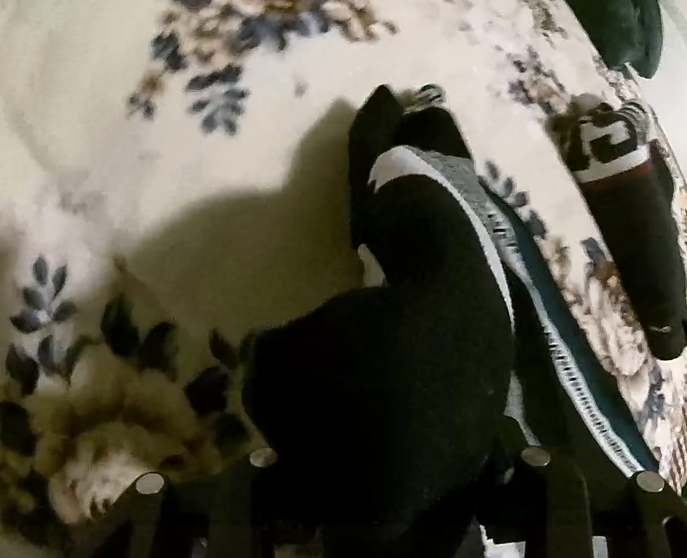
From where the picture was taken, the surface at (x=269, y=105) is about one hundred ninety millimetres away.
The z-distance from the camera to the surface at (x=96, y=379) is one hundred forty-seven millimetres.
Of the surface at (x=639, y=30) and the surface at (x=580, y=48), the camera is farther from the surface at (x=639, y=30).
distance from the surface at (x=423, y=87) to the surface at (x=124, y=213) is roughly two hundred thirteen millimetres
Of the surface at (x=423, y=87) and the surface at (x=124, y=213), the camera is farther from the surface at (x=423, y=87).
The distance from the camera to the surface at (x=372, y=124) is one hundred ninety-eight millimetres.
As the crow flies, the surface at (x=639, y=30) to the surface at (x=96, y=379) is one thousand three hundred three millimetres.
